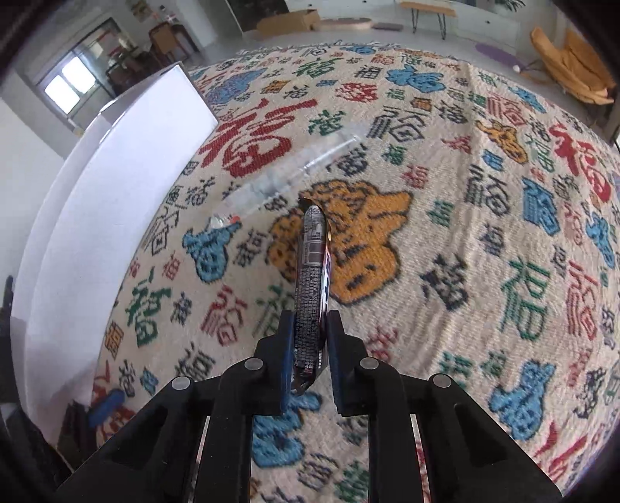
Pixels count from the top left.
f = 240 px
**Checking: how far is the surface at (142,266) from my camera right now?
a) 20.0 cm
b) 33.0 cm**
a) 20.0 cm

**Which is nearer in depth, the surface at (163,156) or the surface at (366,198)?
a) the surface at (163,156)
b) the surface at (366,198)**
b) the surface at (366,198)

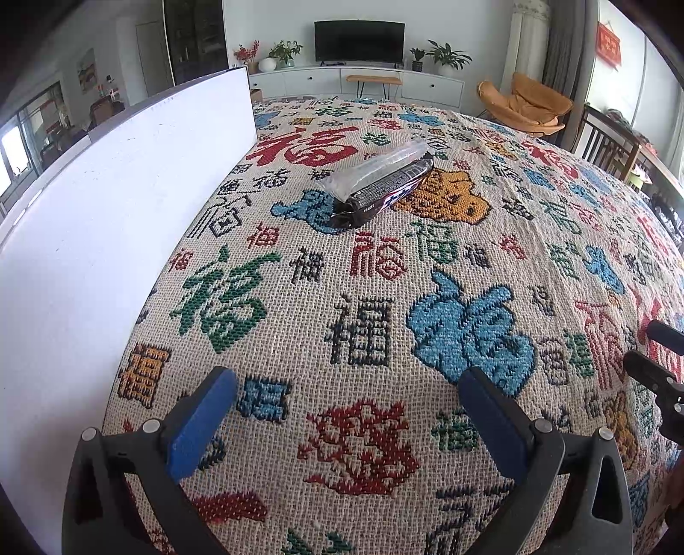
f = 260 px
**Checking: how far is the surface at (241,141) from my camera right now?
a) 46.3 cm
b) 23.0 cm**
b) 23.0 cm

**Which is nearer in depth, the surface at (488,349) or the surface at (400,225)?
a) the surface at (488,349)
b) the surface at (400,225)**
a) the surface at (488,349)

